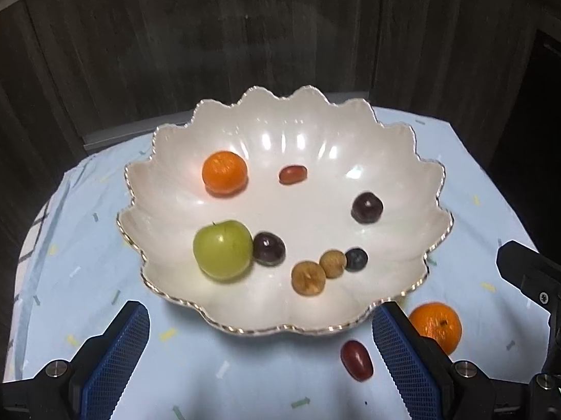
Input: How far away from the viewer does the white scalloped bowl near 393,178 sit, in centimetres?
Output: The white scalloped bowl near 393,178 has a depth from the camera of 29.4 centimetres.
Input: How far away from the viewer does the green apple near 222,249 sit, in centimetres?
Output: The green apple near 222,249 has a depth from the camera of 23.5 centimetres.
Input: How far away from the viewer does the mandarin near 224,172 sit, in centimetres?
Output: The mandarin near 224,172 has a depth from the camera of 30.3 centimetres.
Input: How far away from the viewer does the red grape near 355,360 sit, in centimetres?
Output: The red grape near 355,360 has a depth from the camera of 20.4 centimetres.
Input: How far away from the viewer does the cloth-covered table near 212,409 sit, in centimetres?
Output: The cloth-covered table near 212,409 has a depth from the camera of 19.7 centimetres.
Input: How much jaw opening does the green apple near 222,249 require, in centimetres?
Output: The green apple near 222,249 is approximately 4.5 centimetres in width.
